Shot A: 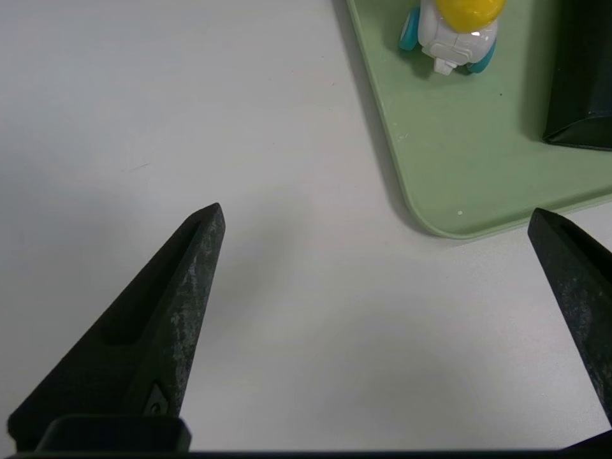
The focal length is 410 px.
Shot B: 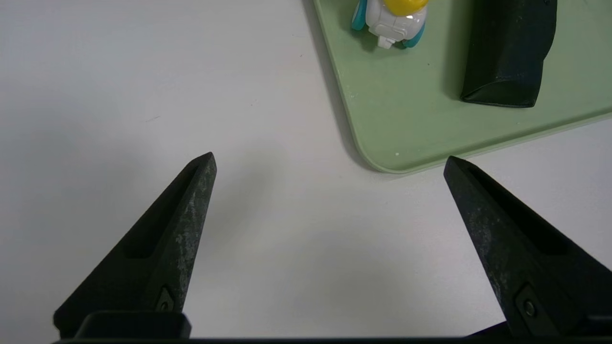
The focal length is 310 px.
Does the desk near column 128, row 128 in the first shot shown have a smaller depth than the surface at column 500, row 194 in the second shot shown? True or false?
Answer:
False.
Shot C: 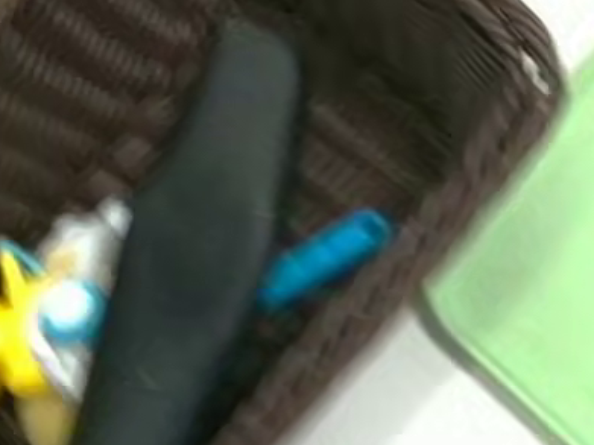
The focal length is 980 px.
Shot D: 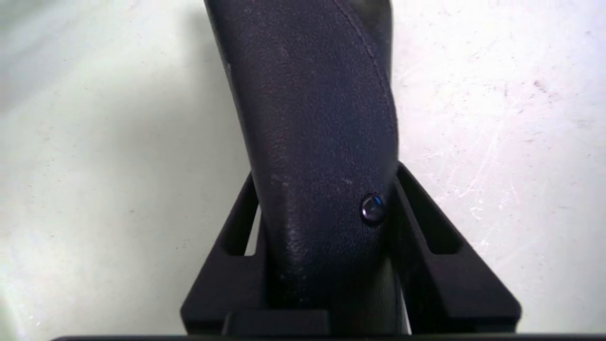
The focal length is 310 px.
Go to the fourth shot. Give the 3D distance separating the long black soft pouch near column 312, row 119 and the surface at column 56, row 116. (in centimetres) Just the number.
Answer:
13.4
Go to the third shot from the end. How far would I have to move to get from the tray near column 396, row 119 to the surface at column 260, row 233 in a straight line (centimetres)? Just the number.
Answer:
14.6
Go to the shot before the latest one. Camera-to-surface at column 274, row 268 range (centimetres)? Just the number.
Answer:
39.6
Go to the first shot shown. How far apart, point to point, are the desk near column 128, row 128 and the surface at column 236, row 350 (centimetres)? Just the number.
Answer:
14.4
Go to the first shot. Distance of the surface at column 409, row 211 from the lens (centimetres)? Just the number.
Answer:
25.1
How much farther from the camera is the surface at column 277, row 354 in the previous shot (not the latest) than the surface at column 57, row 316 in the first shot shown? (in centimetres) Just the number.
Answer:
15.3
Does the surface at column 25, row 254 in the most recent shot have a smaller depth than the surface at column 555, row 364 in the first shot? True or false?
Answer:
True.
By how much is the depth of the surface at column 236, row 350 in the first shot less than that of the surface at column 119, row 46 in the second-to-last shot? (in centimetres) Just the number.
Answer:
17.3
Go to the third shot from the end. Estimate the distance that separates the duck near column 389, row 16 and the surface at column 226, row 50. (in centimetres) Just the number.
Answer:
13.0
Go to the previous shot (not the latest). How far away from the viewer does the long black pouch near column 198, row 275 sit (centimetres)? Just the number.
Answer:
34.5
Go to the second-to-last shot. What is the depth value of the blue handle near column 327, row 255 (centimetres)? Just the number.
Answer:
39.3
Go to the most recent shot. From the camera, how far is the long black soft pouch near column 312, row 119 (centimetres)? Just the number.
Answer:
9.7
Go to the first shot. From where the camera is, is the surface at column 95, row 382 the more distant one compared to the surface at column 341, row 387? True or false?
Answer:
False.
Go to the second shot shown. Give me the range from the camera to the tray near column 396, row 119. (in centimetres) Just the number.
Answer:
25.9
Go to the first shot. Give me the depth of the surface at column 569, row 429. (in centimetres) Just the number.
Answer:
24.1
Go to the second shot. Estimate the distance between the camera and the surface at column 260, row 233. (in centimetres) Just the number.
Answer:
23.6
